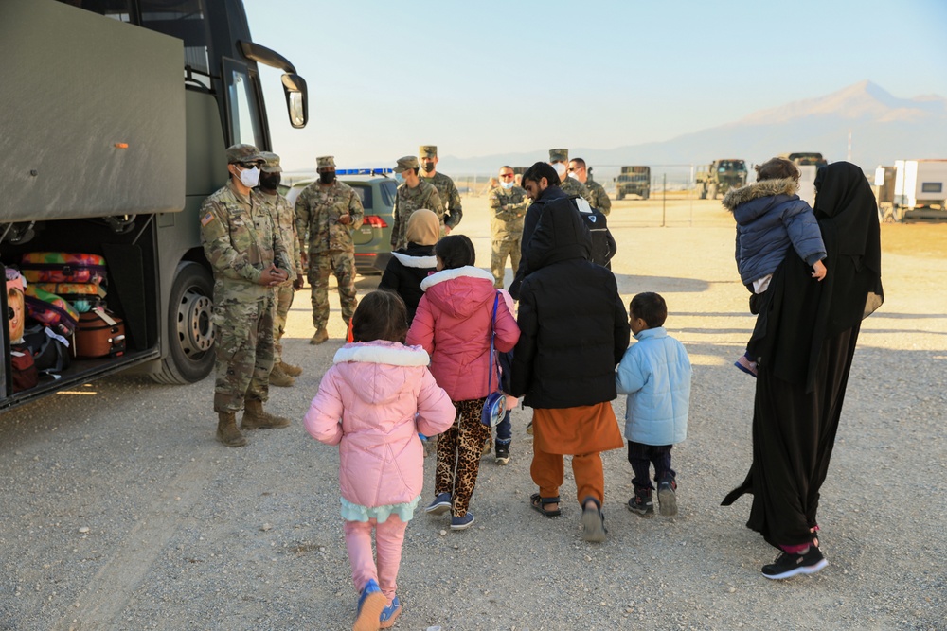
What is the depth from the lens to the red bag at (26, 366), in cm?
535.2
